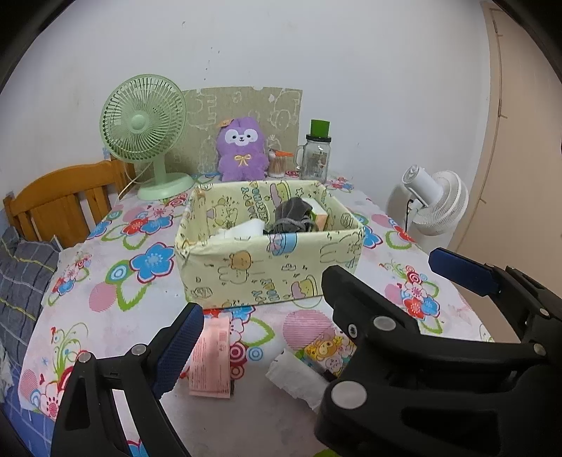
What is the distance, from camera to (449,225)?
0.611m

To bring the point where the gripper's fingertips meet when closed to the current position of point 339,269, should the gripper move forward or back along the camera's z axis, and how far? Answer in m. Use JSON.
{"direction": "back", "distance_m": 0.037}

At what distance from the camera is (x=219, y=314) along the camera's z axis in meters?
0.233

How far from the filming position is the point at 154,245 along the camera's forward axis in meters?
0.333

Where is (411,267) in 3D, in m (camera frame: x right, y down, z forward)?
(0.221, 0.037, 0.326)

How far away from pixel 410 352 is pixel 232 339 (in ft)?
0.662

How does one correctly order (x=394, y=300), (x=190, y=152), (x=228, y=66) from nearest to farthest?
(x=394, y=300), (x=228, y=66), (x=190, y=152)

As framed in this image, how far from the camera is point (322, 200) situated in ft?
1.016

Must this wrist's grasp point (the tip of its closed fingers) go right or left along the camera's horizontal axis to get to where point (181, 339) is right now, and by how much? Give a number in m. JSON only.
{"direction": "left", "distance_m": 0.046}

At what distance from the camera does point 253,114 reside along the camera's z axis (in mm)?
577

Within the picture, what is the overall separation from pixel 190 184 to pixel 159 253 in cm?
30.3

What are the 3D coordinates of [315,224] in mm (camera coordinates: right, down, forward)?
(43, -29, 286)

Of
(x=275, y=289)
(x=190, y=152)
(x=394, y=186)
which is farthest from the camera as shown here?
(x=394, y=186)

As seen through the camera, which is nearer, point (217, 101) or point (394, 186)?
point (217, 101)

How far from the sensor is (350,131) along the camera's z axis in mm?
660

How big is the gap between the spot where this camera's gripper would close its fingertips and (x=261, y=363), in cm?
10.6

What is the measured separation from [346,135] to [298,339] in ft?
2.275

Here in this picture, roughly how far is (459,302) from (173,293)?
17.09 inches

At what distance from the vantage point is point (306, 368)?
0.571 ft

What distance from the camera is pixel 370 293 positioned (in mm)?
75

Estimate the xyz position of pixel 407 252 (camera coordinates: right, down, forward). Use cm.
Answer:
(23.4, 1.3, 36.0)

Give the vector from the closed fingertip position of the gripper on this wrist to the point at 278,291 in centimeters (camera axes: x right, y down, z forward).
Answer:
(-0.5, 1.6, 10.8)

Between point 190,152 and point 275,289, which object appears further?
point 190,152

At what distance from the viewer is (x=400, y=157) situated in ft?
2.445

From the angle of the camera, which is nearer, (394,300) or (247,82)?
(394,300)

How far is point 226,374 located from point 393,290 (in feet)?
0.808

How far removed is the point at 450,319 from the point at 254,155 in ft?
1.856
